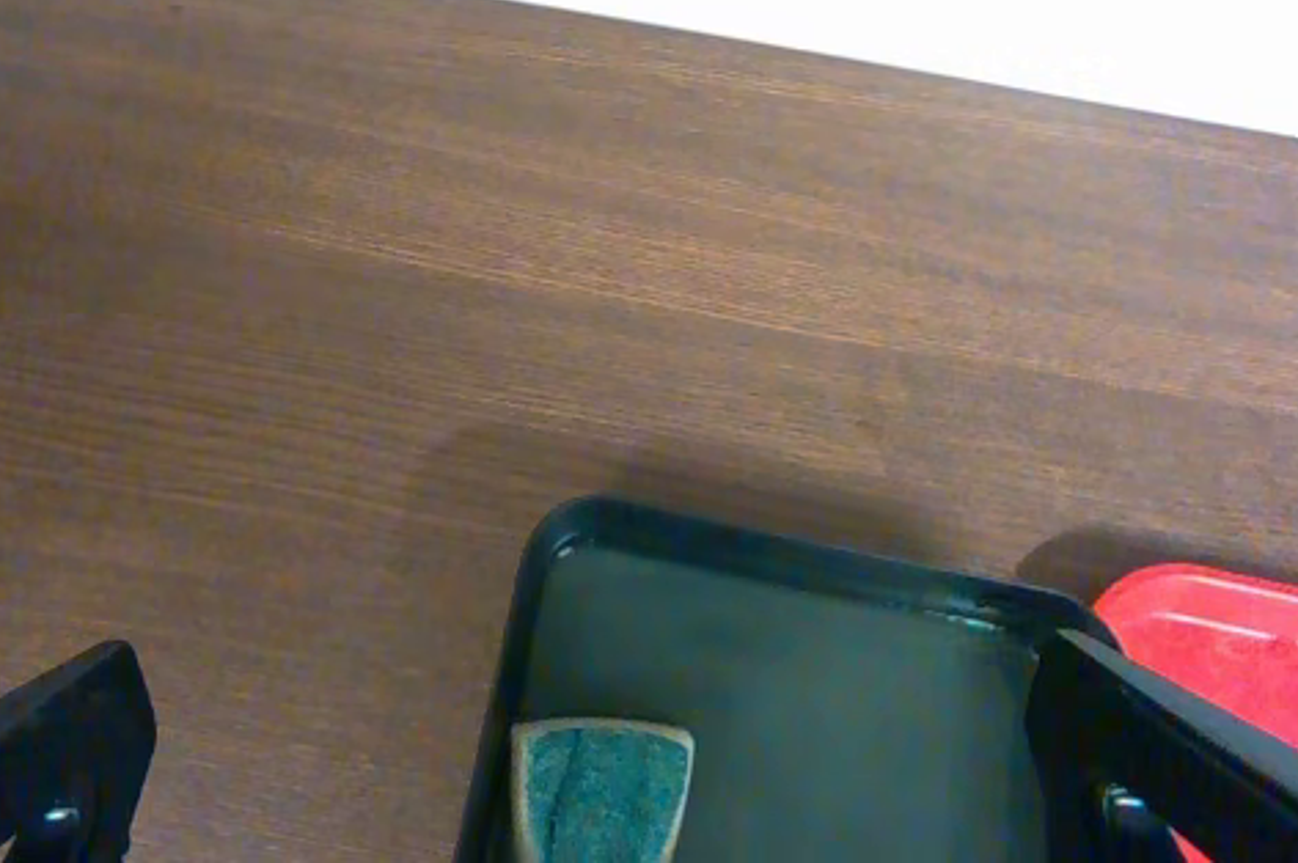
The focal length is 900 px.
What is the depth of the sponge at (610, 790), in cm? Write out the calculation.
True size ≈ 5.2 cm
Opposite edges: (510, 790), (688, 790)
Size in the image = 688 − 510 = 178 px
Distance = focal length × true size / size in the image = 900 × 5.2 / 178 = 26.3 cm
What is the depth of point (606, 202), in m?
0.375
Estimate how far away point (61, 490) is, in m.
0.309
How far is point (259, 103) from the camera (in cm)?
38.3
